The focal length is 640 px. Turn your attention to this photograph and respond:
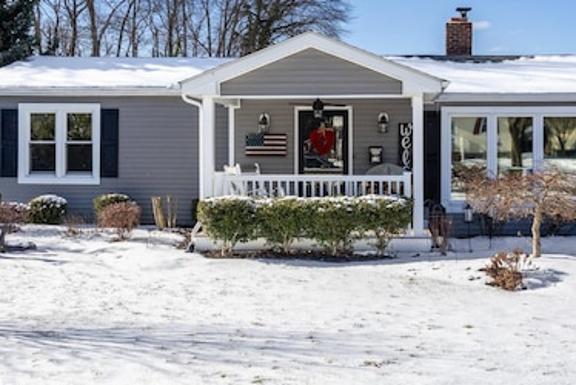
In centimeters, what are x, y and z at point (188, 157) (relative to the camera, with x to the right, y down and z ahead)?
(-202, -72, 1322)

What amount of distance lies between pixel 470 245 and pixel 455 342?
5636 millimetres

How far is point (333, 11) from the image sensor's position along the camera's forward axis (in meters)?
31.7

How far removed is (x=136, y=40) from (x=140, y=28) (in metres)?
0.69

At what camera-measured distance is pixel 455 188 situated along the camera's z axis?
12.2 m

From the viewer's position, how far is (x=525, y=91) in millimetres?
11428

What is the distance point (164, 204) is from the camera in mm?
13376

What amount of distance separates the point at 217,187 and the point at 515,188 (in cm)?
472

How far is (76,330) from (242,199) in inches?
172

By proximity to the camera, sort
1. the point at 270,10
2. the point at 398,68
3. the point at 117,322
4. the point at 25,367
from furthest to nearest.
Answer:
the point at 270,10, the point at 398,68, the point at 117,322, the point at 25,367

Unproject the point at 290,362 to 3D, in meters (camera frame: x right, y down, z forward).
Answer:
(0.02, 1.30, 5.03)

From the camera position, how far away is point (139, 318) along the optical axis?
21.3 feet

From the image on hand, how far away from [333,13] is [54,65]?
19091 millimetres

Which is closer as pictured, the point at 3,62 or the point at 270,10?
the point at 3,62

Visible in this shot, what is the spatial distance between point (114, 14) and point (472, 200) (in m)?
24.1

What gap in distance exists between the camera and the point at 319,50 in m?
10.4

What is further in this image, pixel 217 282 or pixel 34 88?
pixel 34 88

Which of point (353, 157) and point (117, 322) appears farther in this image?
point (353, 157)

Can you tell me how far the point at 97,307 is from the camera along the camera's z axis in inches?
275

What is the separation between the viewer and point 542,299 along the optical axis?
7.34 meters

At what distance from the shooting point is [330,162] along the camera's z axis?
13.5 meters

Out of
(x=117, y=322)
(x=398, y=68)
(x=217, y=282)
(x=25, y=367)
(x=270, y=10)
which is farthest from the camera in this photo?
(x=270, y=10)

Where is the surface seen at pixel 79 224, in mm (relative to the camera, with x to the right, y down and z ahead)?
(-4200, 624, 13240)
